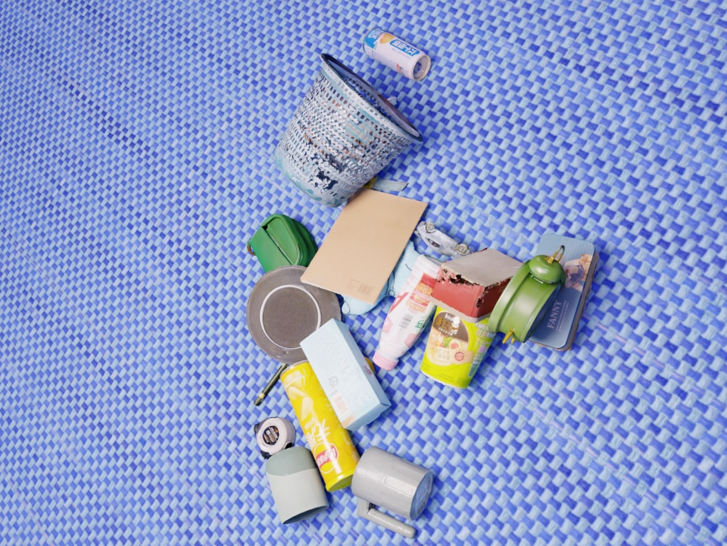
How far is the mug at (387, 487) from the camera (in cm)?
108.6
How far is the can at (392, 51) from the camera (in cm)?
129.8
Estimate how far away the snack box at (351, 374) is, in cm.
114.5
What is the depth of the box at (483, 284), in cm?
104.9
